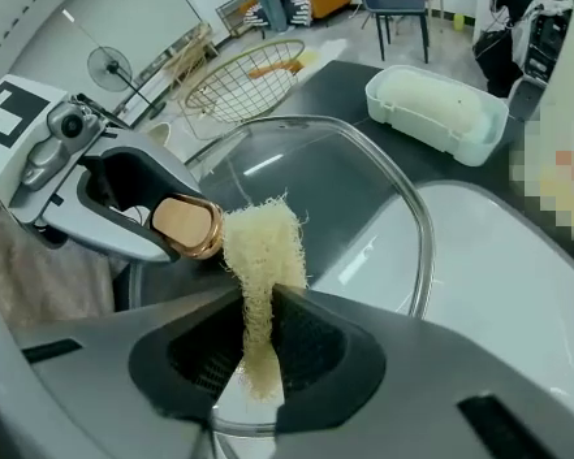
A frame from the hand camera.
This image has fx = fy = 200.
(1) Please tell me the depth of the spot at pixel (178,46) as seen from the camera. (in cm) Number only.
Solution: 235.2
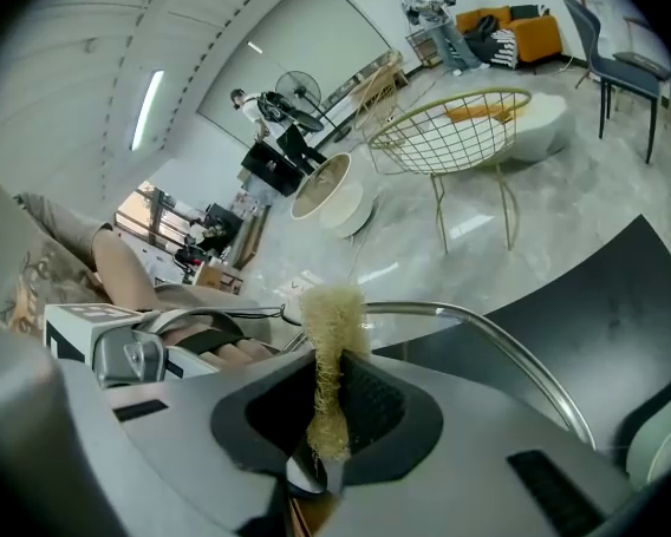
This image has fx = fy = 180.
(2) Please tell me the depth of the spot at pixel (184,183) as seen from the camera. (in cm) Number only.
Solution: 336.3
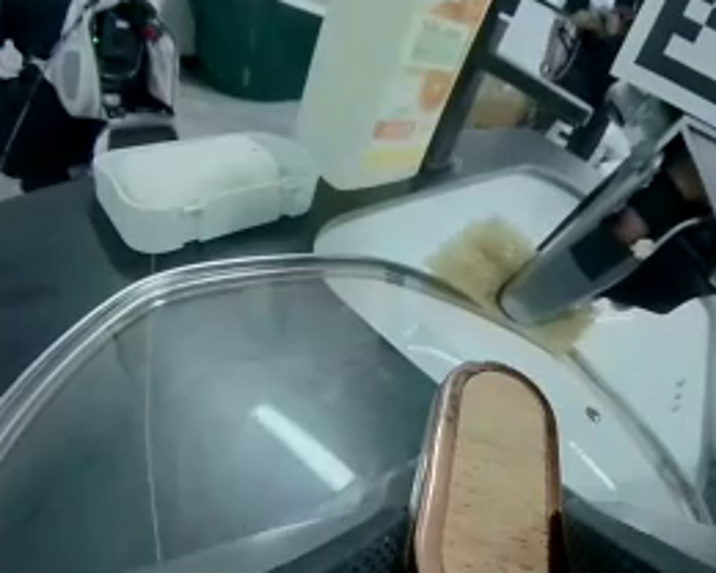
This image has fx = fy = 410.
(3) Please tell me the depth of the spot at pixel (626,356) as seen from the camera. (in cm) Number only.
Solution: 26.7
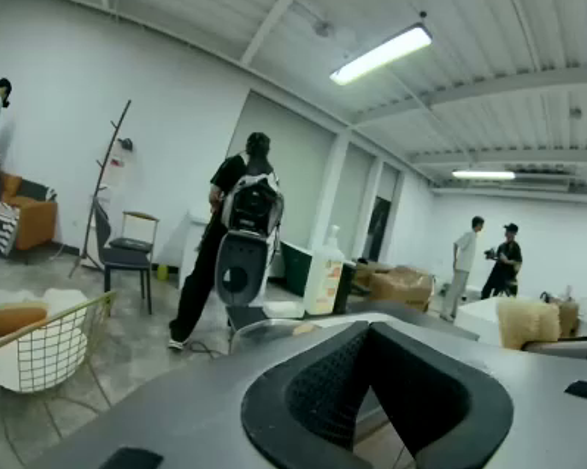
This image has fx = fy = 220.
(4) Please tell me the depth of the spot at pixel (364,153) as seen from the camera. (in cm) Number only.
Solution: 402.5
